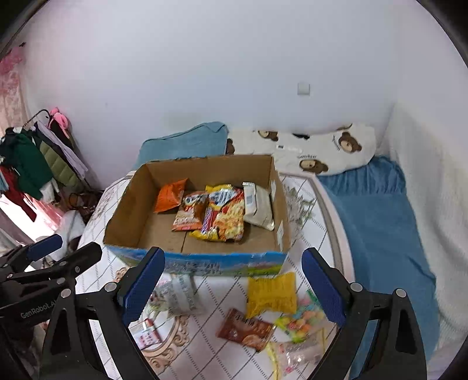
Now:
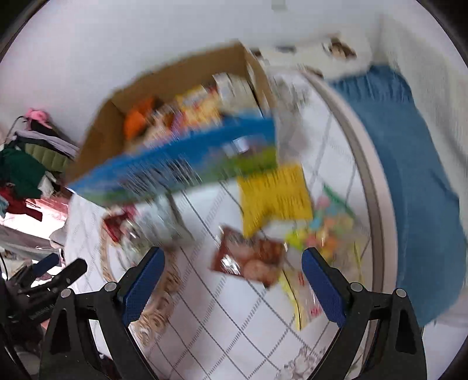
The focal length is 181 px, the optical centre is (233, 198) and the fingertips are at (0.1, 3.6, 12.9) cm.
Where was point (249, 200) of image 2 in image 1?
[255, 296]
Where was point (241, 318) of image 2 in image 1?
[233, 370]
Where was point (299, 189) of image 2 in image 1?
[290, 294]
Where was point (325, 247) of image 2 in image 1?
[302, 329]
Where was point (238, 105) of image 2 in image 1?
[258, 216]
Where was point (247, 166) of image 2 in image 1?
[258, 272]
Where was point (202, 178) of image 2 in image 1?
[223, 273]
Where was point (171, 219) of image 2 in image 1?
[190, 293]
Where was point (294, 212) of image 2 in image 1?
[284, 307]
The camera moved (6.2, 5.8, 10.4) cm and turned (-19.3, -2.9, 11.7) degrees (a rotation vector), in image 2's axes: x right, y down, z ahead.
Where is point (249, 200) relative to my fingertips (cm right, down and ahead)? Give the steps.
Same point in image 1: (255, 296)
Lens distortion: too large to triangulate
Depth by eye: about 25.0 cm
Right of the camera = (x - centre x) * depth / focal length = (249 - 233) * 25.0 / 181 = 2.2 cm
Down from the camera = (y - centre y) * depth / focal length = (200 - 198) * 25.0 / 181 = 0.3 cm
From the fingertips = (right, down, depth) - fingertips = (2.2, 0.3, 25.0) - (0.1, 3.6, 12.9) = (2.1, -3.3, 12.1) cm
Would the fingertips close on that exact spot? no
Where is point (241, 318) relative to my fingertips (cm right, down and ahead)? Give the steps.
Same point in image 1: (233, 370)
Lens distortion: too large to triangulate
Depth by eye: about 22.8 cm
Right of the camera: about 1.1 cm
Down from the camera: about 18.0 cm
From the fingertips = (right, down, depth) - fingertips = (1.1, 18.0, 22.8) - (0.1, 3.6, 12.9) = (1.0, 14.4, 9.9) cm
Would the fingertips close on that exact spot? no
